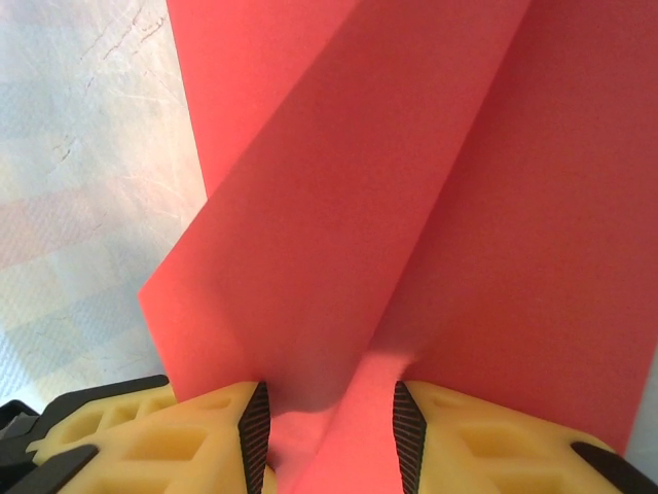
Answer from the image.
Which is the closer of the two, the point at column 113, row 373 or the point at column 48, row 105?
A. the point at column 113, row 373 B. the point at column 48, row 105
B

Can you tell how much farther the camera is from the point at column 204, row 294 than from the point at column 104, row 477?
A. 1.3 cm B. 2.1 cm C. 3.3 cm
C

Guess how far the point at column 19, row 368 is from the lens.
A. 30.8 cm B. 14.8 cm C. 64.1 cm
A

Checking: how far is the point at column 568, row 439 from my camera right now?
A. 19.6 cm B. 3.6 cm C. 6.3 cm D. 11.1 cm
C

